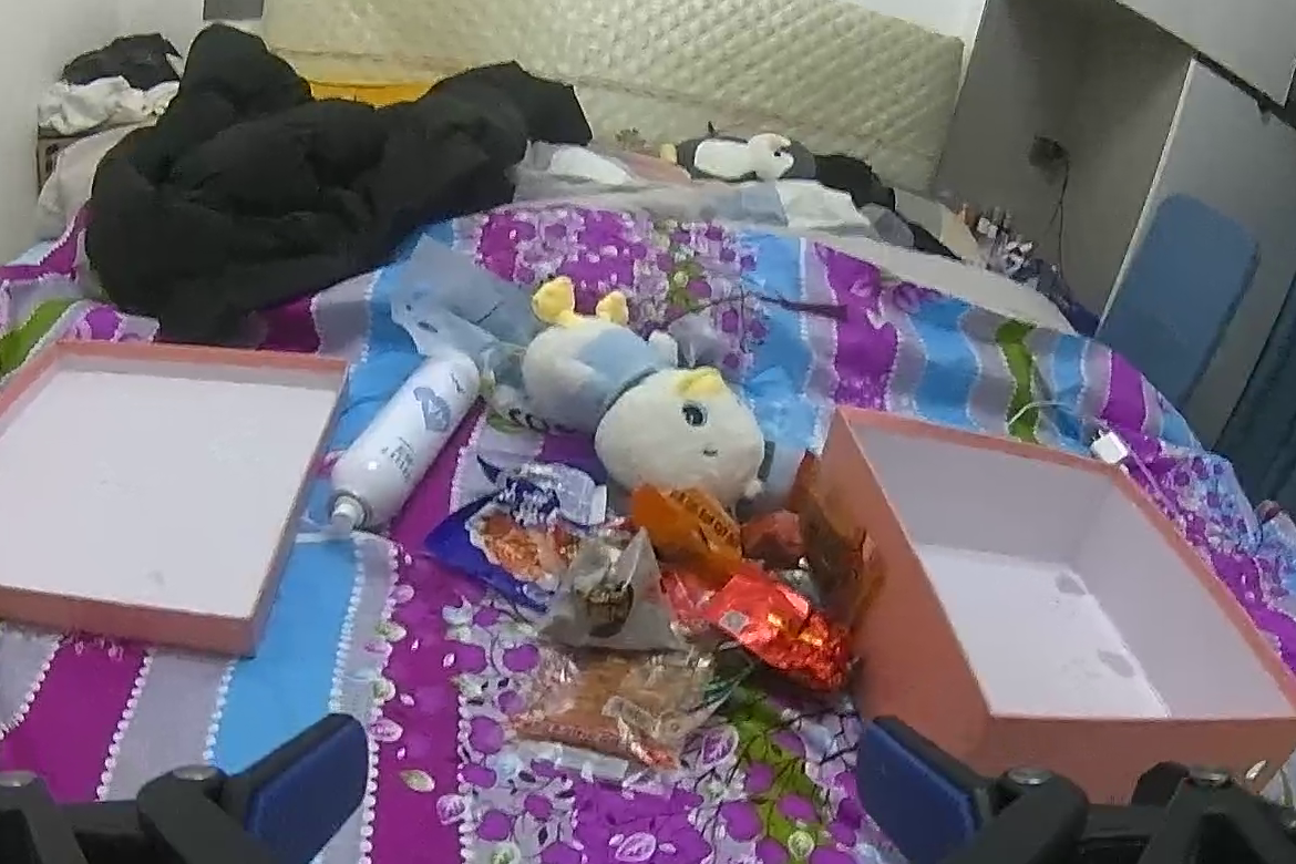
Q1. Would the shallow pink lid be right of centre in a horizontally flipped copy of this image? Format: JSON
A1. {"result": "yes"}

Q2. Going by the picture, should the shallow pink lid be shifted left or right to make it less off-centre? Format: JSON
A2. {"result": "right"}

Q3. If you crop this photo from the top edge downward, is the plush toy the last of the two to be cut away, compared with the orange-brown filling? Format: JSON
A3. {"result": "no"}

